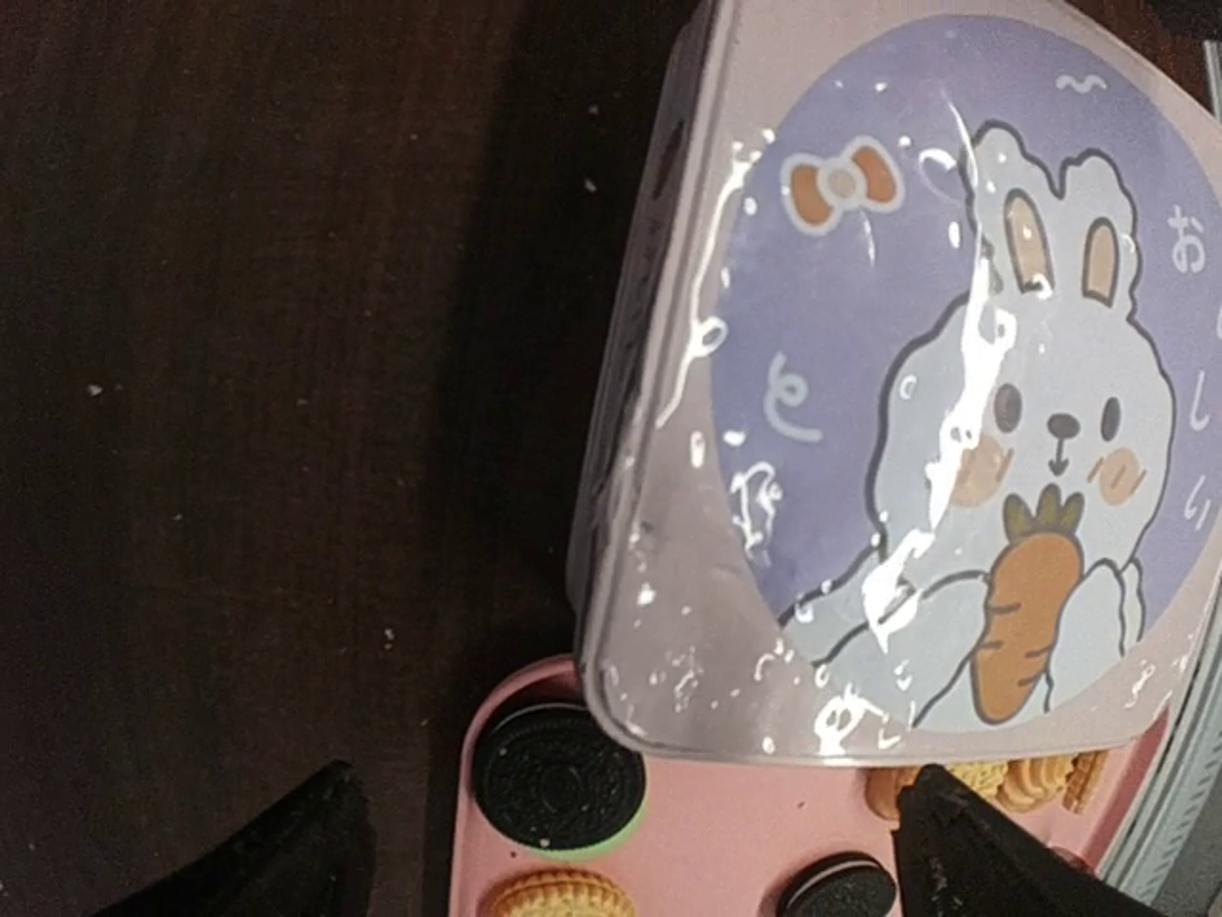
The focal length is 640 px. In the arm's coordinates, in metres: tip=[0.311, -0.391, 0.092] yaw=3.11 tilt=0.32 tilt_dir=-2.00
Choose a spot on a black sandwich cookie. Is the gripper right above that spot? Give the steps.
Black sandwich cookie: at (558, 788)
Going straight down, the gripper lands at: (619, 746)
Error right in the image: about -0.013 m
Error up in the image: about -0.037 m
Image right, in the arm's axes = (cos(yaw), sin(yaw)) = (cos(3.11), sin(3.11)) = (-1.000, 0.032)
Image up, in the arm's axes = (-sin(yaw), cos(yaw)) = (-0.032, -1.000)
Move = error right * image right + error up * image up = -0.013 * (-1.000, 0.032) + (-0.037) * (-0.032, -1.000) = (0.014, 0.037) m
Goal = tip + move = (0.311, -0.391) + (0.014, 0.037) = (0.325, -0.354) m
Length of the move = sqrt(0.014^2 + 0.037^2) = 0.040 m
Lined up (within 0.02 m)? 0.040 >= 0.02, so no
